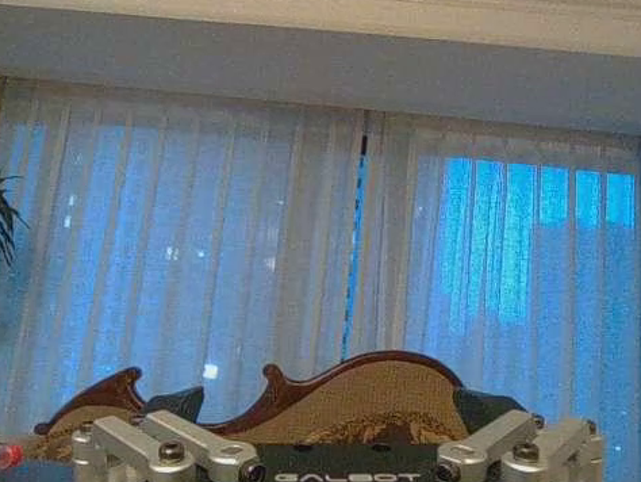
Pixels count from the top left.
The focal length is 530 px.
### Now find how far the surface at <34, 7> is from the surface at <34, 356>. Measure in meters. Tell me briefly.
roughly 1.69 meters

### In this picture, how far from the camera is the surface at <34, 7> (meters)? Tell me briefly.
Depth: 2.13 meters.

### Give the 3D distance separating the surface at <206, 129> and the surface at <260, 132>. Measure in meters. Tell me briefly.
~0.30 meters

### the depth at the surface at <533, 343> (meters)? Tell me briefly.
2.71 meters or so.

### how about the surface at <206, 129>, is it farther than 1.4 meters from the camera
Yes or no?
Yes.

### What's the camera depth reading for the surface at <281, 155> (meters)? Tell me briefly.
Maybe 2.92 meters.

